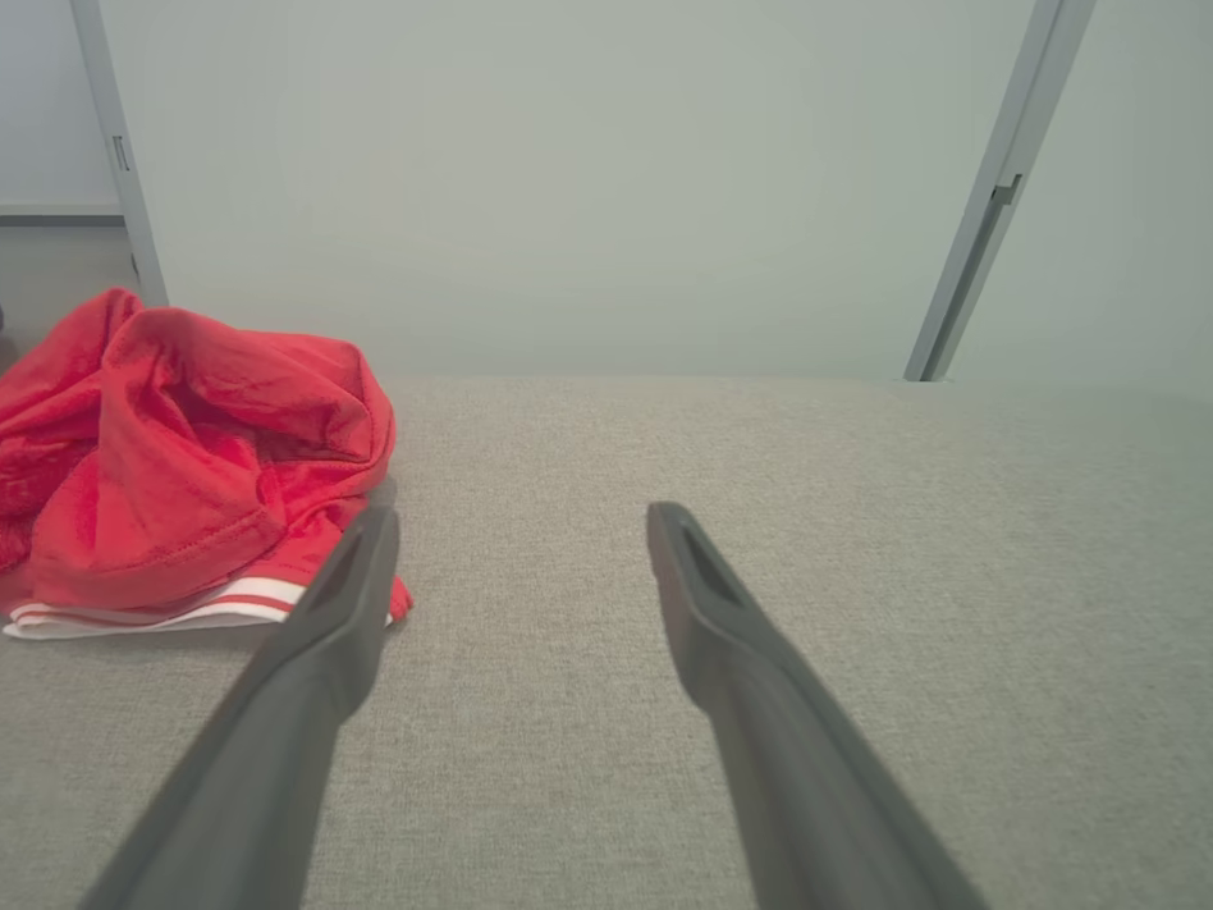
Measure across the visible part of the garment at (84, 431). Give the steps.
Actual span ~ 13.6 cm
Edge pixels: (77, 310), (98, 630)
Apparent span = sqrt((98 - 77)**2 + (630 - 310)**2) = 321 px
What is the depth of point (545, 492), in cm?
34.7
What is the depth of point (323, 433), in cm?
28.4
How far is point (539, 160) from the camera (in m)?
0.70
